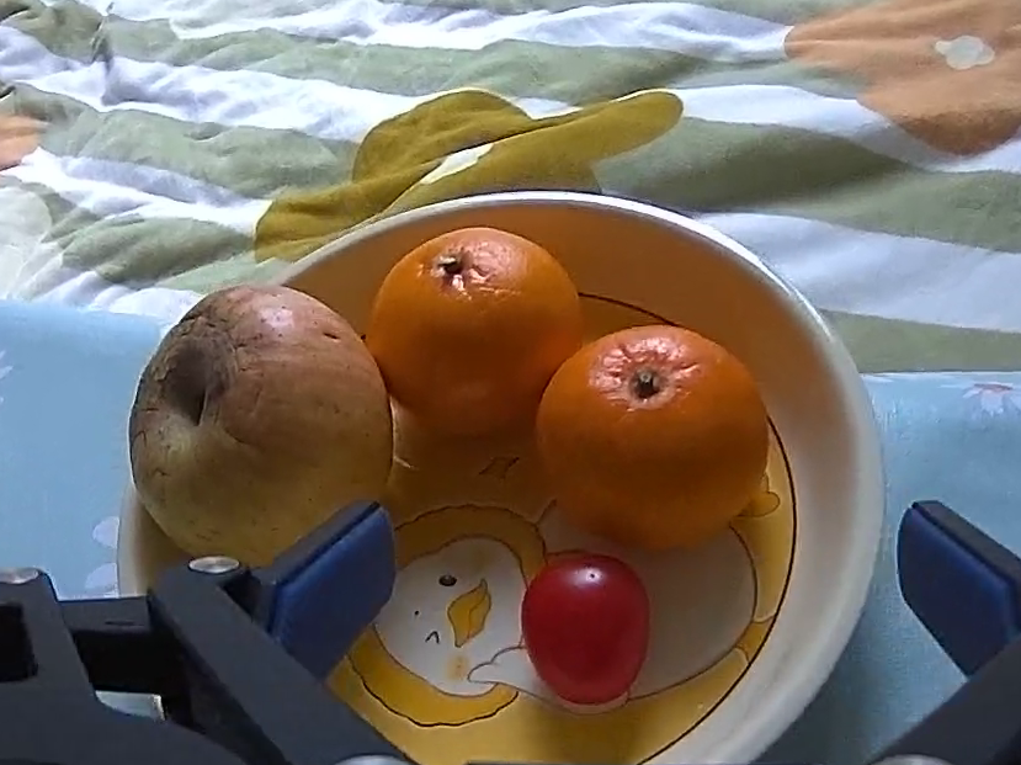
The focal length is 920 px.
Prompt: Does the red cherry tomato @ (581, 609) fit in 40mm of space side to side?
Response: yes

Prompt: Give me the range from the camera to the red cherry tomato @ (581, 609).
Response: 200mm

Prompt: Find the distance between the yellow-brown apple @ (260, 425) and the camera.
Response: 195mm

